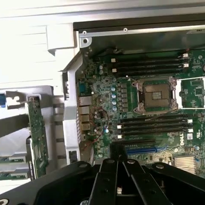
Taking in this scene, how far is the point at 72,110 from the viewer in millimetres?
219

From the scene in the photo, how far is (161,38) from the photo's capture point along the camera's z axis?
26.3 cm

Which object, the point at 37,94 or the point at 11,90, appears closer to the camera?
the point at 37,94

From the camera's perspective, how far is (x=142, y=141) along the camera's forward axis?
14.03 inches

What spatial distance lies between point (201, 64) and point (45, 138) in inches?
14.46

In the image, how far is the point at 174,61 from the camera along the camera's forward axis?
1.146 feet

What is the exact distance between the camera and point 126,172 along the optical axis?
9.9 centimetres

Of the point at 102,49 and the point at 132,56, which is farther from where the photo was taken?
the point at 132,56

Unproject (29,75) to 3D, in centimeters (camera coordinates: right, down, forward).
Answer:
(-16.6, -6.1, 38.2)

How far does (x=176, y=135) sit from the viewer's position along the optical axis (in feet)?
1.172

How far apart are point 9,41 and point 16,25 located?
39mm

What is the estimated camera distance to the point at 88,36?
0.676 ft

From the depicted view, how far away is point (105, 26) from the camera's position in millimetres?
205

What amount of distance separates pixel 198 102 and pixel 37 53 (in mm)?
370

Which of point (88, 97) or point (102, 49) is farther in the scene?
point (88, 97)

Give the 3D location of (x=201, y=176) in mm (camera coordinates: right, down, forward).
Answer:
(218, 163, 362)

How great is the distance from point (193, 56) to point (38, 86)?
0.340 metres
